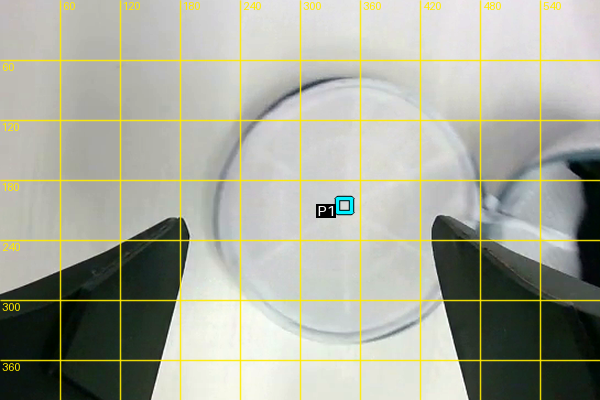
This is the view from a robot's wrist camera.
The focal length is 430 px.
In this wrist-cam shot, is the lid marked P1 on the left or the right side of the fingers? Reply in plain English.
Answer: Right for the lid marked P1.
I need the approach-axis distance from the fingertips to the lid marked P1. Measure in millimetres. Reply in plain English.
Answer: Roughly 82 mm.
